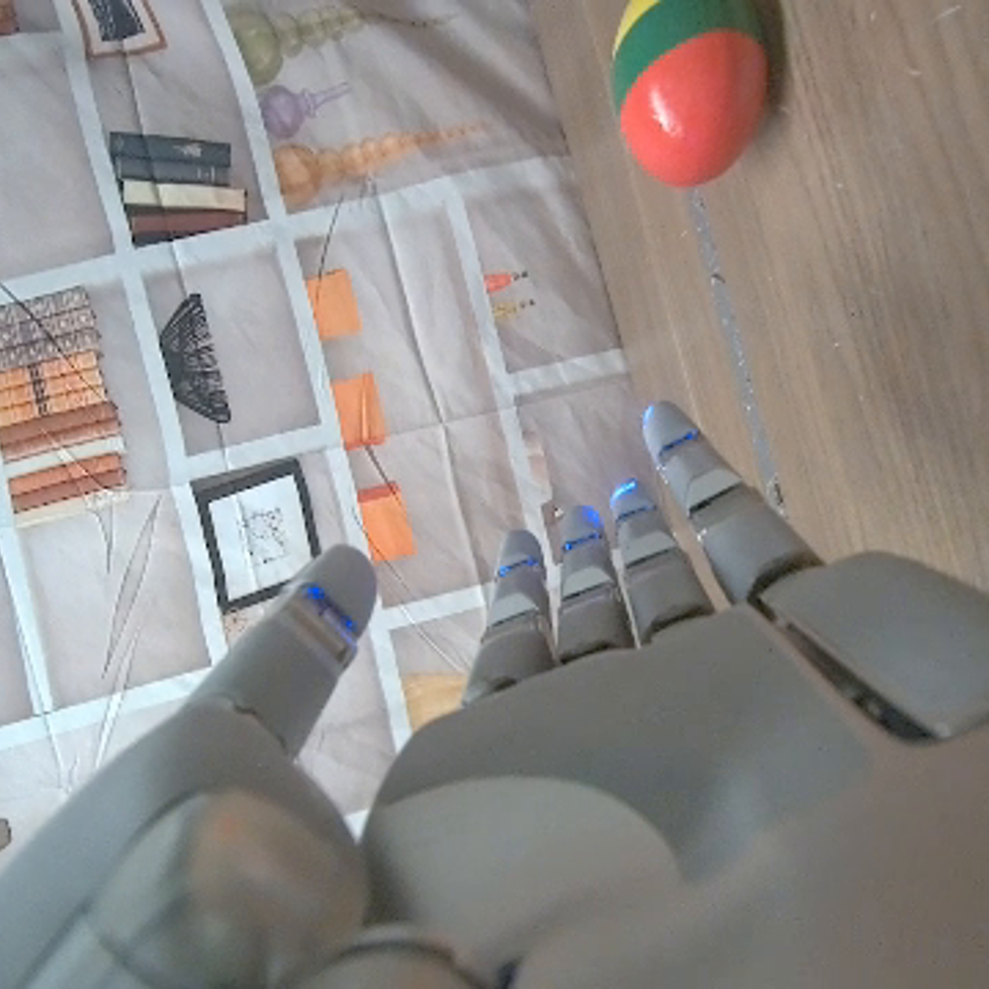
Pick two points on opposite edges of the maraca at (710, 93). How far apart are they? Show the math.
Physical size ≈ 5.4 cm
Edge pixels: (614, 93), (767, 93)
Size in the image = 767 - 614 = 153 px
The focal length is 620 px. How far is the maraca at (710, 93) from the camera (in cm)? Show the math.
Depth = focal length × physical size / size in the image = 620 × 5.4 / 153 = 21.9 cm
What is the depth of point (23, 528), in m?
0.537
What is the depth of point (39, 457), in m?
0.541
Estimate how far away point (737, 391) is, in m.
0.341
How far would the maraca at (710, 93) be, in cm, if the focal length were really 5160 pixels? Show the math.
Depth = focal length × physical size / size in the image = 5160 × 5.4 / 153 = 182.1 cm
